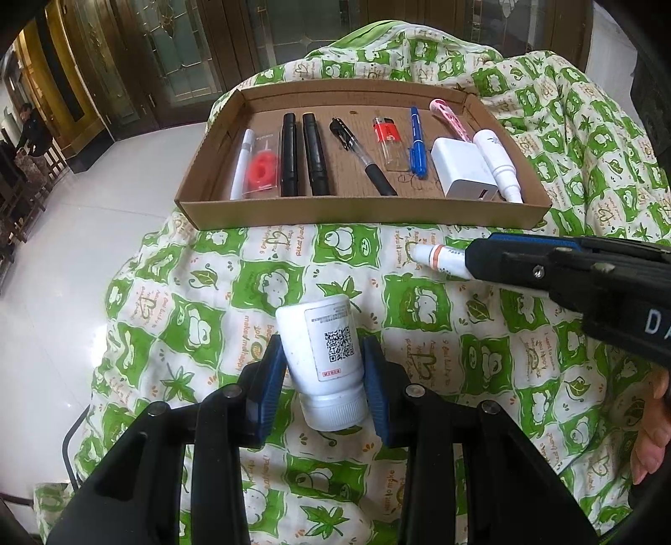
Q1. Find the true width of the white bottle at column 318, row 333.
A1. 3 cm

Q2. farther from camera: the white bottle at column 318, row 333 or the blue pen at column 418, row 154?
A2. the blue pen

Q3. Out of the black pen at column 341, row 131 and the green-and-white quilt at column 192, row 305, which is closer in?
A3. the green-and-white quilt

